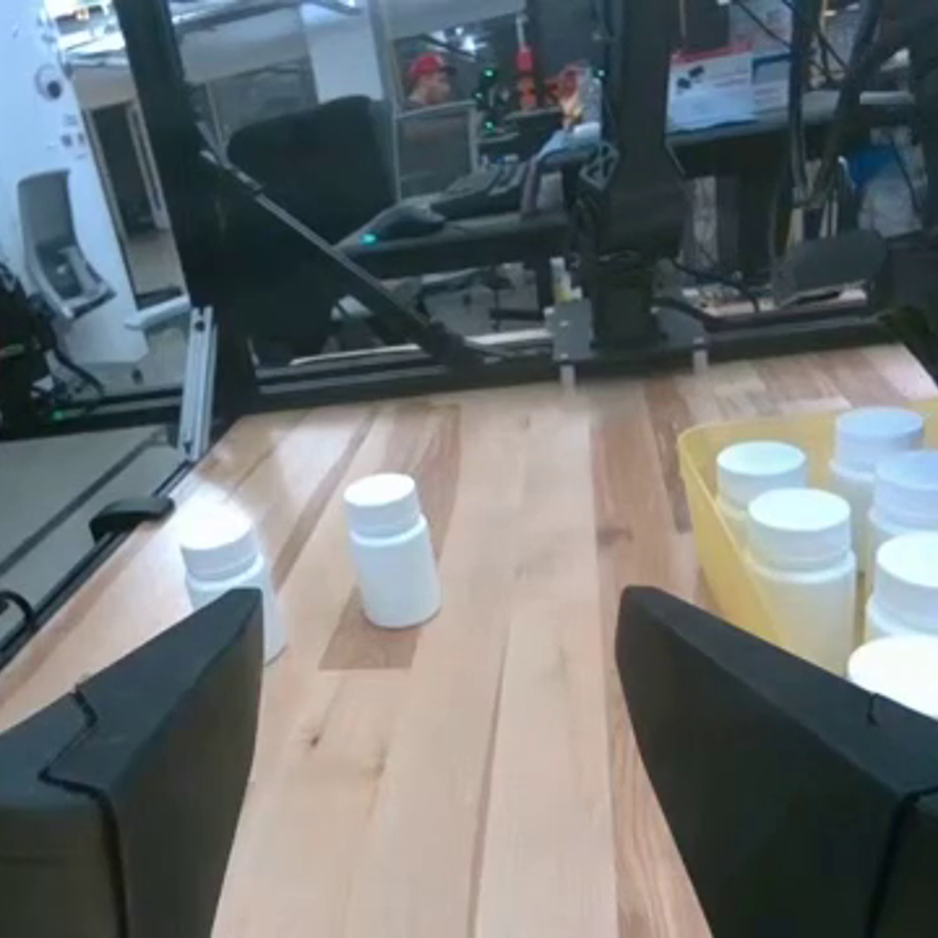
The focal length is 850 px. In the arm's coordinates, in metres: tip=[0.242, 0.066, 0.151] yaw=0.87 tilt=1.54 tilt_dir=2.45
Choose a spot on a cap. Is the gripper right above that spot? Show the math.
Cap: at (762, 465)
Where the gripper would land: below the image
Offset right in the image ≈ 0.145 m
Offset up in the image ≈ 0.240 m
Image right, in the arm's axes = (cos(yaw), sin(yaw)) = (cos(0.87), sin(0.87)) = (0.645, 0.764)
Image up, in the arm's axes = (-sin(yaw), cos(yaw)) = (-0.764, 0.645)
Move = offset right · image right + offset up · image up = 0.145 · (0.645, 0.764) + 0.240 · (-0.764, 0.645) = (-0.090, 0.266) m
New position = tip + move = (0.242, 0.066) + (-0.090, 0.266) = (0.152, 0.332) m
Distance to move = √((-0.090)² + 0.266²) = 0.281 m
Lined up (within 0.02 m)? 0.281 ≥ 0.02, so no
